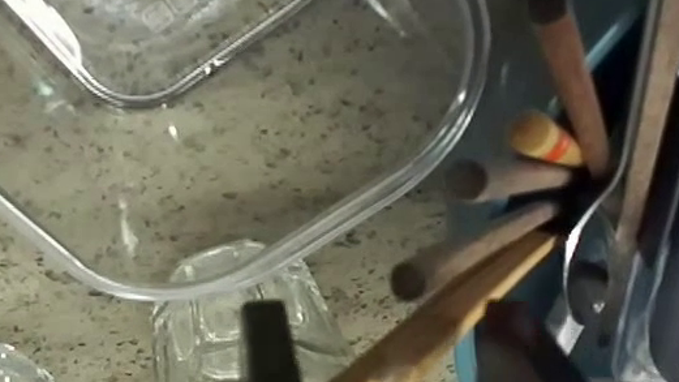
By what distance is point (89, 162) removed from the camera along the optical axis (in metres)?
0.332

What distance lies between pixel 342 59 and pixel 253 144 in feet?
0.144

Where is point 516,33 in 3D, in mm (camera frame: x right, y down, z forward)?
(58, -52, 334)

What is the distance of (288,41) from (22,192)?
0.107 m

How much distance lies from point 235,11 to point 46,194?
94 millimetres

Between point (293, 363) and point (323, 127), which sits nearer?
point (293, 363)

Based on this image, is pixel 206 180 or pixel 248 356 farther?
pixel 206 180

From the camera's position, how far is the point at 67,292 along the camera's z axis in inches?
14.27

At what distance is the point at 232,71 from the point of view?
12.94 inches

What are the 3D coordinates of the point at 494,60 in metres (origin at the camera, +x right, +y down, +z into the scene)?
(0.050, -0.043, 0.331)

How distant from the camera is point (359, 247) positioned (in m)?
0.393

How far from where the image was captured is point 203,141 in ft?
1.123

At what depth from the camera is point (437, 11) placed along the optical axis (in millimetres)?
339

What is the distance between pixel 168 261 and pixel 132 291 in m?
0.105

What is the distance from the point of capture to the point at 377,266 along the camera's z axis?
1.322 ft

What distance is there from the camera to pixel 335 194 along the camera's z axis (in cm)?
37.6

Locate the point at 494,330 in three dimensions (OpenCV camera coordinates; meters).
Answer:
(0.027, 0.024, 0.169)

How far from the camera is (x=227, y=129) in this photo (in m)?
0.342

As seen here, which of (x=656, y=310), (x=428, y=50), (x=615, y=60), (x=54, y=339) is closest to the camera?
(x=615, y=60)

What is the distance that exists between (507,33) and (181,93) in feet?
0.369

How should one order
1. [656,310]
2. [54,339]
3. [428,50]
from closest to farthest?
[656,310] < [428,50] < [54,339]

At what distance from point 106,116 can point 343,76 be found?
0.084 m

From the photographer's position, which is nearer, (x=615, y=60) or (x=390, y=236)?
(x=615, y=60)
